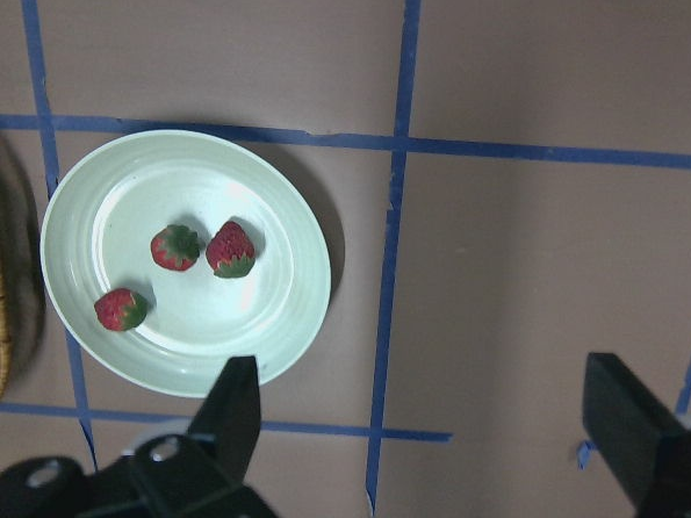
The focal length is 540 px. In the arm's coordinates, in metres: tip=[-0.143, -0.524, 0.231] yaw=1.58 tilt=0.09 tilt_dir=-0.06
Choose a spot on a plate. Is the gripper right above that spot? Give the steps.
Plate: at (151, 180)
Going straight down, the gripper lands at: (406, 197)
Gap right in the image ≈ -0.172 m
Gap up in the image ≈ 0.016 m
Image right, in the arm's axes = (cos(yaw), sin(yaw)) = (cos(1.58), sin(1.58)) = (-0.009, 1.000)
Image up, in the arm's axes = (-sin(yaw), cos(yaw)) = (-1.000, -0.009)
Move = gap right · image right + gap up · image up = -0.172 · (-0.009, 1.000) + 0.016 · (-1.000, -0.009) = (-0.014, -0.172) m
Goal = tip + move = (-0.143, -0.524) + (-0.014, -0.172) = (-0.157, -0.696) m
Length of the move = √((-0.014)² + (-0.172)²) = 0.173 m
Lined up (within 0.02 m)? 0.173 ≥ 0.02, so no
